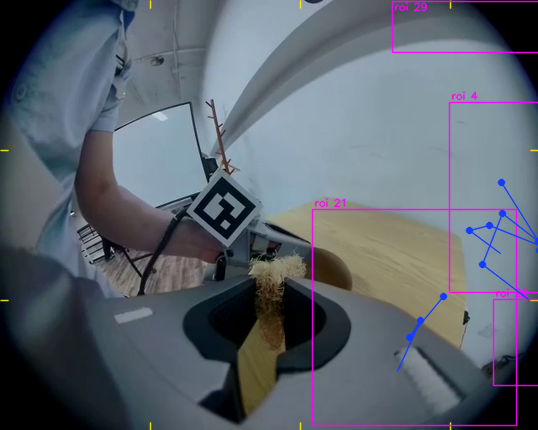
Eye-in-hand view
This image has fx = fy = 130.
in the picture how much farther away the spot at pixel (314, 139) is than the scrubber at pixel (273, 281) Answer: 0.452 m
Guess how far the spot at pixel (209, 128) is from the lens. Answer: 1.892 m
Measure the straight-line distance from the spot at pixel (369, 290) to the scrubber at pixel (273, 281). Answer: 0.203 m
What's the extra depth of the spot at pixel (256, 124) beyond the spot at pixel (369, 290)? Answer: 0.720 m
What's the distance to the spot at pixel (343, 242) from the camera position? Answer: 0.293 m
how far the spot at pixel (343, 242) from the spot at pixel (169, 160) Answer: 1.394 m
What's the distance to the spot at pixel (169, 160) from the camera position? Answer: 0.927 m
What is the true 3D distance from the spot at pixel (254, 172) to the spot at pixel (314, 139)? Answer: 0.797 m
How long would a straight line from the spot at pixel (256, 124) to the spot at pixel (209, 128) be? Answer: 1.632 m
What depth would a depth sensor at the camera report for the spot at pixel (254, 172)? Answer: 1.238 m
